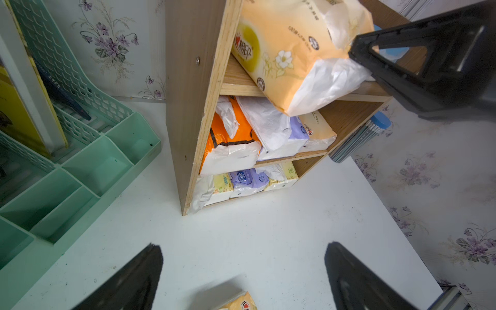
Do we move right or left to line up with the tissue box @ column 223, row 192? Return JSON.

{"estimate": "left"}

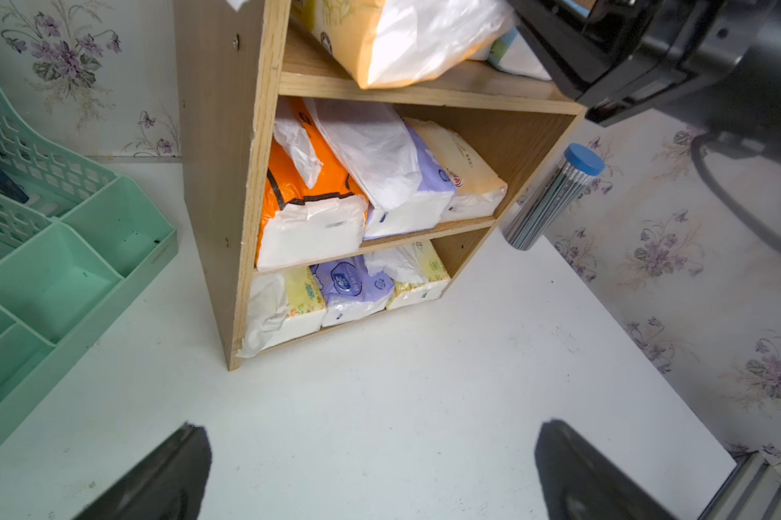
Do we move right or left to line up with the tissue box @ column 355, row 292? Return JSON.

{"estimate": "left"}

